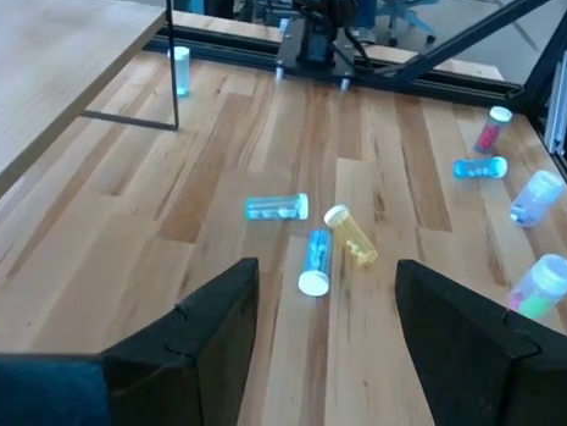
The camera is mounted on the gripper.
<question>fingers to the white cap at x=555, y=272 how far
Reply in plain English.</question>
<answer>Around 30.0 cm to the white cap at x=555, y=272.</answer>
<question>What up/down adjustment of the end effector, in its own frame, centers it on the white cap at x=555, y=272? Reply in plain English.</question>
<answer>The gripper should go 10.6 cm down.</answer>
